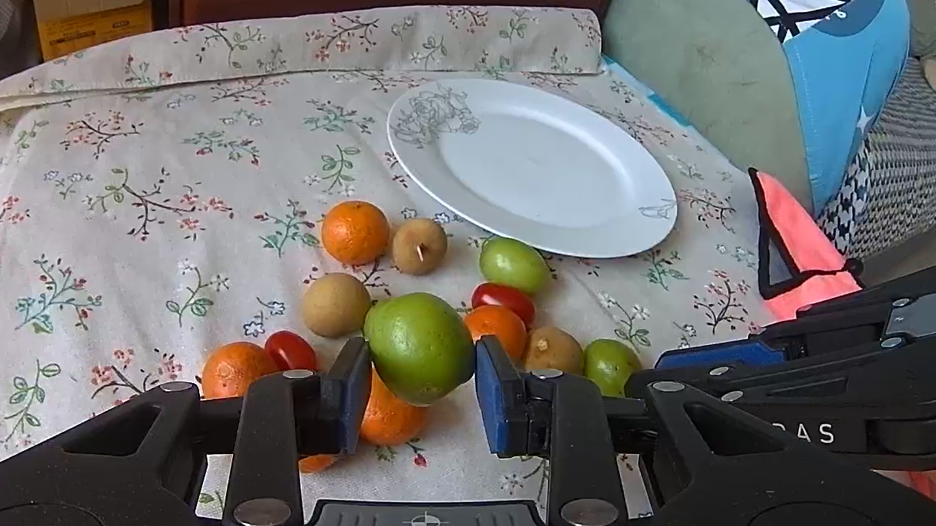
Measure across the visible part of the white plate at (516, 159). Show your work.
Physical span ≈ 20.2 cm
Opposite edges: (389, 116), (675, 216)
Apparent span = √((675 - 389)² + (216 - 116)²) = 303 px
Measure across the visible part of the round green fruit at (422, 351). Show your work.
Physical span ≈ 2.9 cm
Opposite edges: (396, 298), (444, 395)
Apparent span = √((444 - 396)² + (395 - 298)²) = 108 px
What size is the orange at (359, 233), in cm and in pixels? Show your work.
Physical span ≈ 3.4 cm
Opposite edges: (320, 233), (389, 233)
Apparent span = 389 - 320 = 69 px
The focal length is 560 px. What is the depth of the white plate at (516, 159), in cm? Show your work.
Distance = focal length · physical span / apparent span = 560 · 20.2 / 303 = 37.3 cm
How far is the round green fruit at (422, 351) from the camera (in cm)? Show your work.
Distance = focal length · physical span / apparent span = 560 · 2.9 / 108 = 15.0 cm
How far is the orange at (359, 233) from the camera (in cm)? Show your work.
Distance = focal length · physical span / apparent span = 560 · 3.4 / 69 = 27.6 cm
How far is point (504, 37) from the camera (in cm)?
49.8
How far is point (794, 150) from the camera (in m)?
0.410
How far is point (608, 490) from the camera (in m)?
0.065
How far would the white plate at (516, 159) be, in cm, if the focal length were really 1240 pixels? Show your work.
Distance = focal length · physical span / apparent span = 1240 · 20.2 / 303 = 82.7 cm
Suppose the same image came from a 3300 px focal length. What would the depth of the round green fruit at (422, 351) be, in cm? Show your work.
Distance = focal length · physical span / apparent span = 3300 · 2.9 / 108 = 88.6 cm
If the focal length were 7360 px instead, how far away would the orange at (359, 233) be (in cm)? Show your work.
Distance = focal length · physical span / apparent span = 7360 · 3.4 / 69 = 362.7 cm
